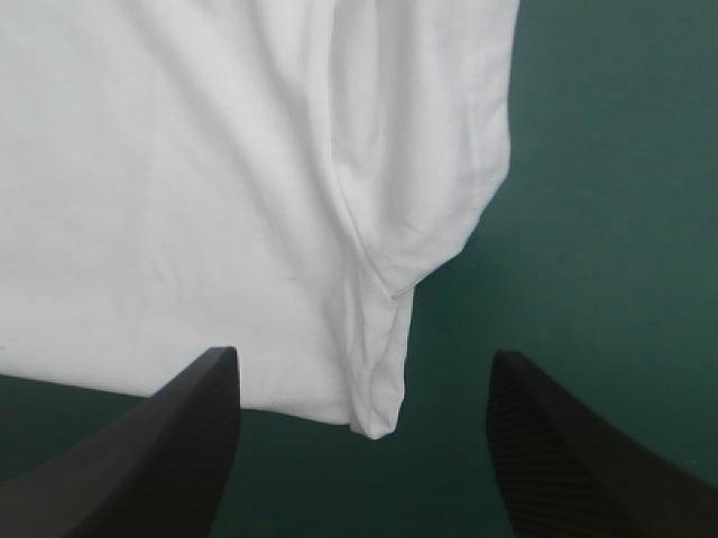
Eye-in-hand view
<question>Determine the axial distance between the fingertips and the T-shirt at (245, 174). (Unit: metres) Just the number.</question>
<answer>0.14</answer>
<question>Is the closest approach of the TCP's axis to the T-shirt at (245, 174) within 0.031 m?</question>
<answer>no</answer>
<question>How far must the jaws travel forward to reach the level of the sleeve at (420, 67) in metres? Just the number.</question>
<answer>0.14</answer>
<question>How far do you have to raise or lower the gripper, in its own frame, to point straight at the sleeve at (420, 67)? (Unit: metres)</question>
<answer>up 0.06</answer>
